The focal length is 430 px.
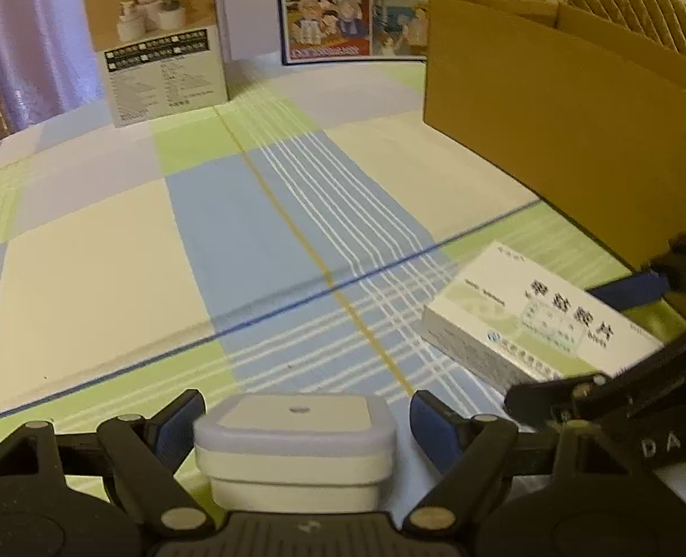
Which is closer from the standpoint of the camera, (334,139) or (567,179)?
(567,179)

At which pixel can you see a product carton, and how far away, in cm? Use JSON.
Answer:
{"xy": [157, 35], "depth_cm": 35.0}

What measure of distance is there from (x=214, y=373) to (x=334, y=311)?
71 mm

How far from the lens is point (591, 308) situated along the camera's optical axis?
196 millimetres

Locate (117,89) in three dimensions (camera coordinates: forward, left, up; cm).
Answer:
(37.2, 23.3, 20.4)

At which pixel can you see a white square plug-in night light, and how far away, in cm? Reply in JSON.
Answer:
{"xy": [294, 450], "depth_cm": 10.7}

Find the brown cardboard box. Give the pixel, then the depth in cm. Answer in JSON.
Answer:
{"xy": [573, 119], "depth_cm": 24.7}

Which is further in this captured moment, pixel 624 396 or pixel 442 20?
pixel 442 20

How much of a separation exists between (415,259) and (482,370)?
3.43 inches

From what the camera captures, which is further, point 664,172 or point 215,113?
point 215,113

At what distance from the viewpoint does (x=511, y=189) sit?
12.42 inches

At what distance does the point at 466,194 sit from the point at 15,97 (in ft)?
4.33

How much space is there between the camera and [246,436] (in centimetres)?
10.7

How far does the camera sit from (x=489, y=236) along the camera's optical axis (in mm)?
275

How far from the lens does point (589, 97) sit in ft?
0.74

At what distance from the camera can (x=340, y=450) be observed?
0.11 m

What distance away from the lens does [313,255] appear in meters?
0.26

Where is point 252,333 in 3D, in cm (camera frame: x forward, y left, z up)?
(21.8, 4.7, -2.9)

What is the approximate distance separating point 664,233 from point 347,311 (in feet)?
0.69

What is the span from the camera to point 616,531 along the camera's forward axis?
0.161ft
